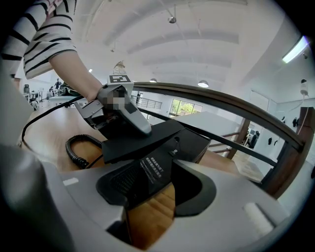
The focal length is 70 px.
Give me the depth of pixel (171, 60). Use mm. 3503
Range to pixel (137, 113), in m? 0.156
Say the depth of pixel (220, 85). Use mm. 3584
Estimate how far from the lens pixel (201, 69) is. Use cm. 327.0
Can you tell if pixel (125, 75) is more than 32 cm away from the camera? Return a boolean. False
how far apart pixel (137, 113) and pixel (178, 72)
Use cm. 566.0
